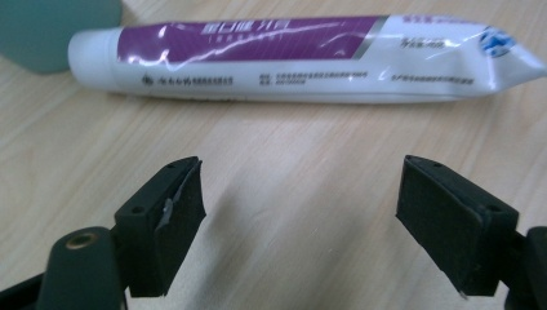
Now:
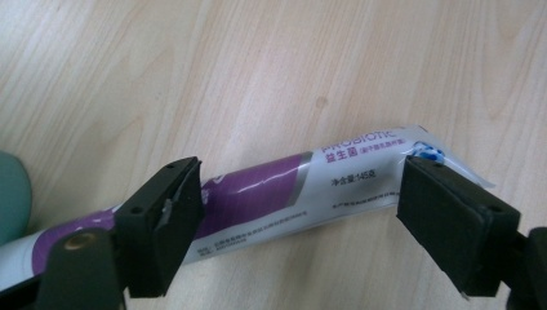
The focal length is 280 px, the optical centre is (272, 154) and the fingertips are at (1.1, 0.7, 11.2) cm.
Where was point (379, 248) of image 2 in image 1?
[421, 145]
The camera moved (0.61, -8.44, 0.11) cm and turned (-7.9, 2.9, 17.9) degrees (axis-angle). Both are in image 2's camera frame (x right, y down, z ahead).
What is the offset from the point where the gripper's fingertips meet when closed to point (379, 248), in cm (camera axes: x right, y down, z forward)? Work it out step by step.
Match in image 1: (421, 145)
Lens distortion: small
With the camera's turn undone = (421, 145) rotated by (7.9, -2.9, -17.9) degrees = (391, 64)
Disparity in y = 64 − 248 = -184 px
Pixels from centre = 64 − 154 = -90 px
Depth = (focal length × move down − pixels from centre × move ahead) ÷ disparity = (280 × (-8.44) − (-90) × 0.11) ÷ (-184) = (-2363.2 − (-9.9)) ÷ (-184) = -2353.3 ÷ (-184) = 12.8 cm
Right of the camera = (x − centre x) × depth ÷ focal length = (379 − 272) × 12.8 ÷ 280 = 4.9 cm
Down from the camera = (y − centre y) × depth ÷ focal length = (248 − 154) × 12.8 ÷ 280 = 4.3 cm
Offset = (right, down, depth) − fingertips = (4.9, 4.3, 12.8) − (1.1, 0.7, 11.2) = (3.8, 3.6, 1.6) cm
Between the fingers? no
